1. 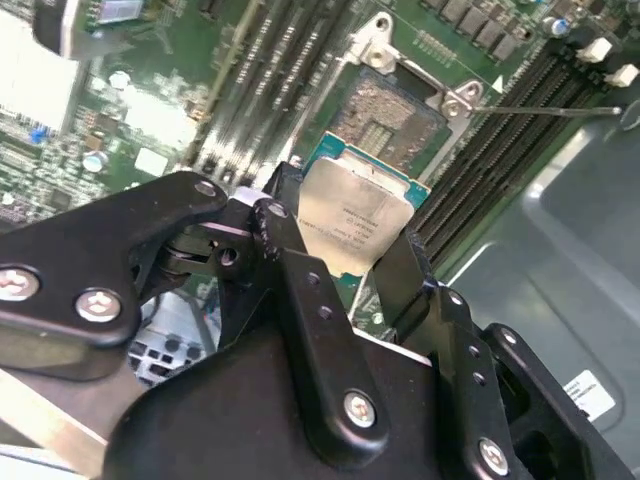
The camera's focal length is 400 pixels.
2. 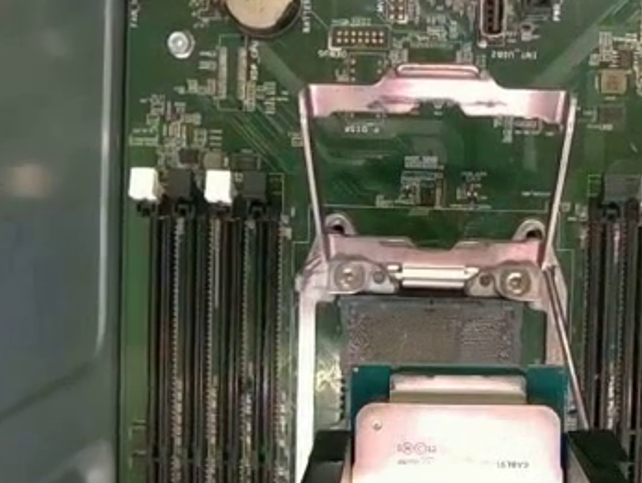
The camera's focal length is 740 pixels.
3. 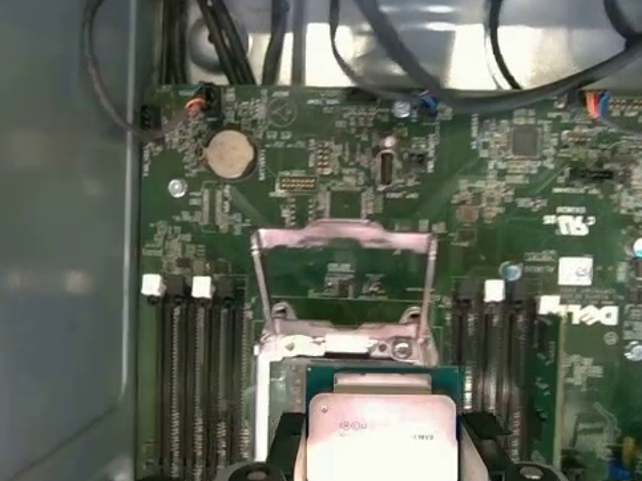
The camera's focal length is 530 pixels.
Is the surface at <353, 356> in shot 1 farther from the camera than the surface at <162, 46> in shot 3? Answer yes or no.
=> no
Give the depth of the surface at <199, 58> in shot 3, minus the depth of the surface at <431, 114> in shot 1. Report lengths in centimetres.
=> 4.5 cm
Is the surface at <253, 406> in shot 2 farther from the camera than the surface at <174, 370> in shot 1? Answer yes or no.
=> no
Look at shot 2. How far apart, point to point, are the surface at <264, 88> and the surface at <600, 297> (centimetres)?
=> 11.3 cm
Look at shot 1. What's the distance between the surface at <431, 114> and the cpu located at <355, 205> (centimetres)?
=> 8.5 cm
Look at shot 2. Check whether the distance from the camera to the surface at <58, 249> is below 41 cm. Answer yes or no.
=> yes
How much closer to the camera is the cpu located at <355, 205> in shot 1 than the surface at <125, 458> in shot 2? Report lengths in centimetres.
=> 8.4 cm
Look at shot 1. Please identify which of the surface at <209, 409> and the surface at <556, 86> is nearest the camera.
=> the surface at <209, 409>
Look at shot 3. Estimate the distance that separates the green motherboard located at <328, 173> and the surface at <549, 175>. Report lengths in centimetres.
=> 9.3 cm
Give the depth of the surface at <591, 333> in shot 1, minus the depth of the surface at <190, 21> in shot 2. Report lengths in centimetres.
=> -5.5 cm
